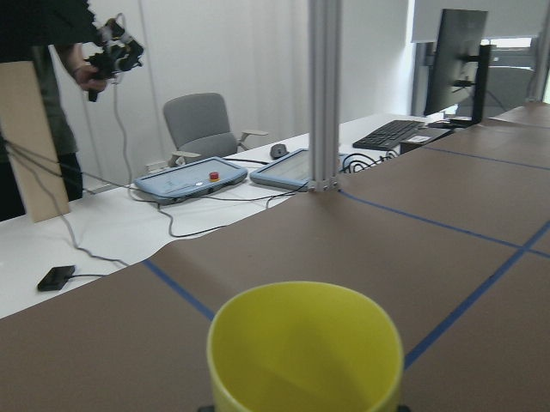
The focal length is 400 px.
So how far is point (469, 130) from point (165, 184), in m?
0.931

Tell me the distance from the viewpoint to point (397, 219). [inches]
27.4

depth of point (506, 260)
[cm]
55.6

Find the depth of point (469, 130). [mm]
1212

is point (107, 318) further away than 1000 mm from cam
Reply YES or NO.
NO

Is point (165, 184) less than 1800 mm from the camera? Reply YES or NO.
YES

